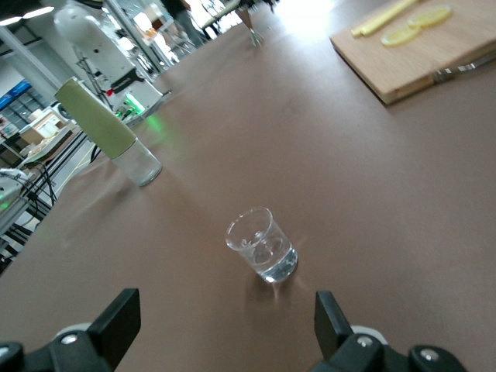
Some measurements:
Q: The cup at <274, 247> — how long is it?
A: roughly 8.0 centimeters
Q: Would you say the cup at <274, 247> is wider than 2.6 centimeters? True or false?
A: true
